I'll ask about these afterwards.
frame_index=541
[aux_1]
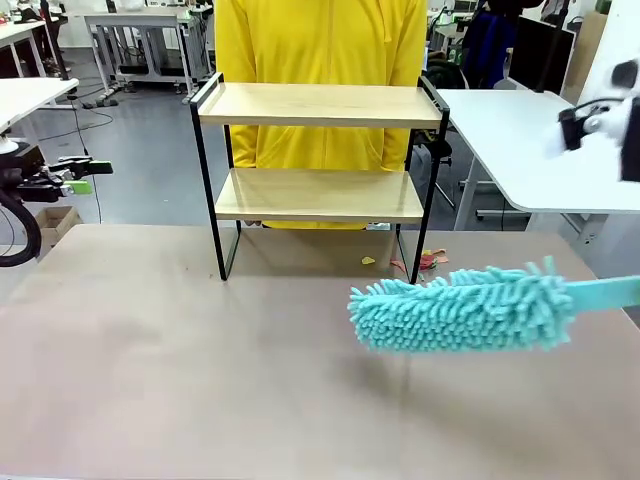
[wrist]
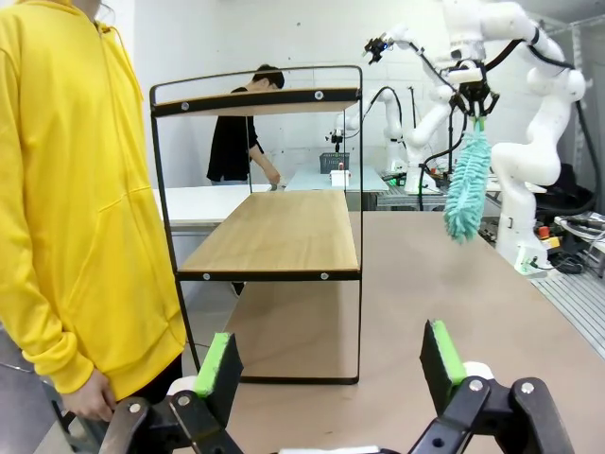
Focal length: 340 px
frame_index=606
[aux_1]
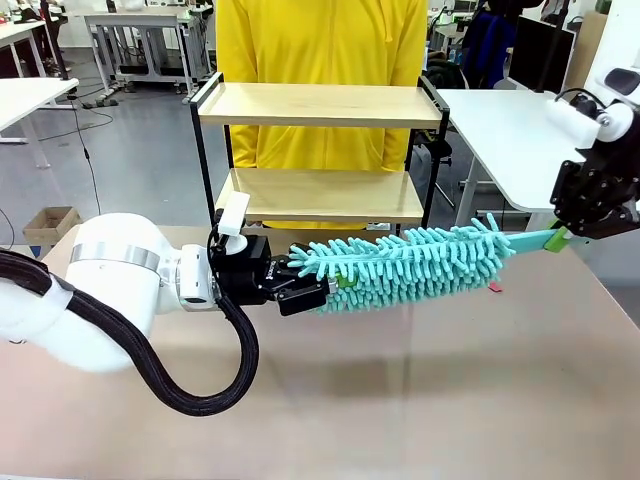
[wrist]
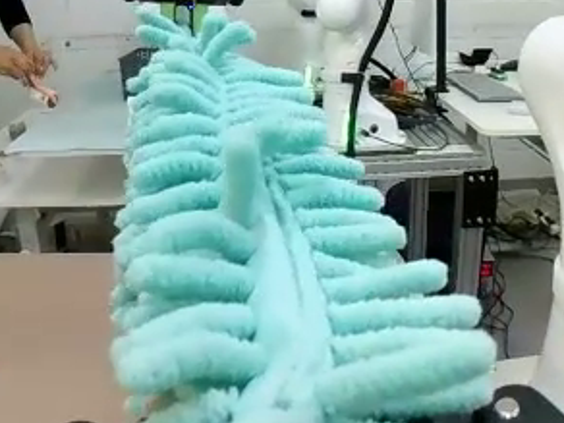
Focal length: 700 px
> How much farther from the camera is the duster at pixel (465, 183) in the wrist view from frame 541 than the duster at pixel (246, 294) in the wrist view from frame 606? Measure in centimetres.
49.6 cm.
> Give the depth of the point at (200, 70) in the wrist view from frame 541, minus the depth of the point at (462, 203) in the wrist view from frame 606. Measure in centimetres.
92.9 cm.
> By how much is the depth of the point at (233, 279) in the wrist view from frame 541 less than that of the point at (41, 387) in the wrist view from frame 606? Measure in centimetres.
13.7 cm.
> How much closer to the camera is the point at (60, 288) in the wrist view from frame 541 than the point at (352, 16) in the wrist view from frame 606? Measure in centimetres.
116.6 cm.
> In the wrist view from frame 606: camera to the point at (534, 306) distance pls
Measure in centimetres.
248.9 cm.
